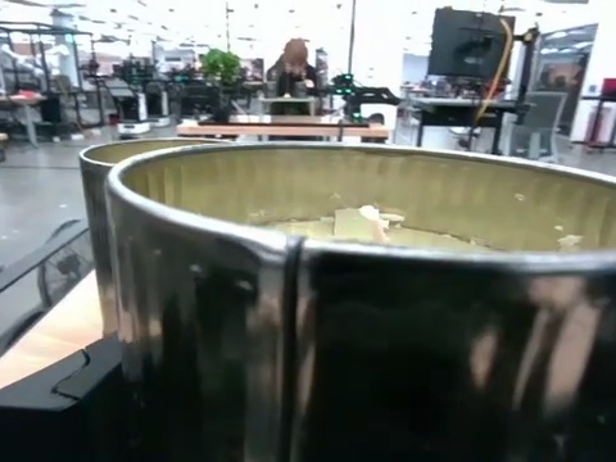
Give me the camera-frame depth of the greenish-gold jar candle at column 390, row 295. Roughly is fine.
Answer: 0.04 meters
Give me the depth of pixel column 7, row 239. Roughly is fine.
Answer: 2.78 meters
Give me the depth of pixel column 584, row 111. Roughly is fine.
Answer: 4.88 meters
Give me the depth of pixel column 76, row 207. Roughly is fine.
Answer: 3.50 meters
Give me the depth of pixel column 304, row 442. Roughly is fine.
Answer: 0.05 meters
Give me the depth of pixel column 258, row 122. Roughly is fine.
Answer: 2.25 meters
